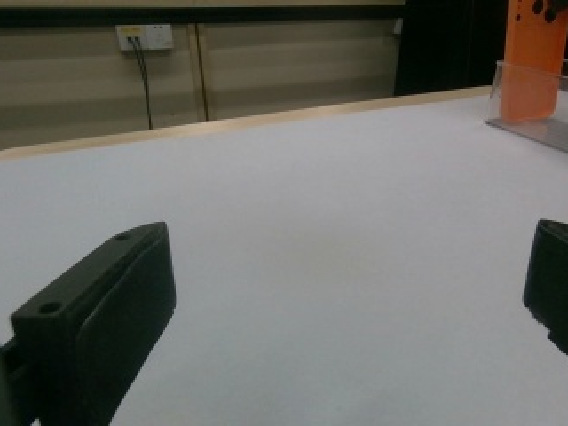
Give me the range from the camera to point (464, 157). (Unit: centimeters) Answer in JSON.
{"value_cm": 37.7}

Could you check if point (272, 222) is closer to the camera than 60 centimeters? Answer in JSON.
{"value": true}

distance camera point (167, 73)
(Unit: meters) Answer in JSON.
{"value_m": 1.424}

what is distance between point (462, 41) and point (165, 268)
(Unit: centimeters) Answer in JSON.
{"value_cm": 157.8}

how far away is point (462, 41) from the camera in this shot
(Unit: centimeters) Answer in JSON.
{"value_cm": 136.2}

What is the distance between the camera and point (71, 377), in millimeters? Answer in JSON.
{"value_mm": 63}

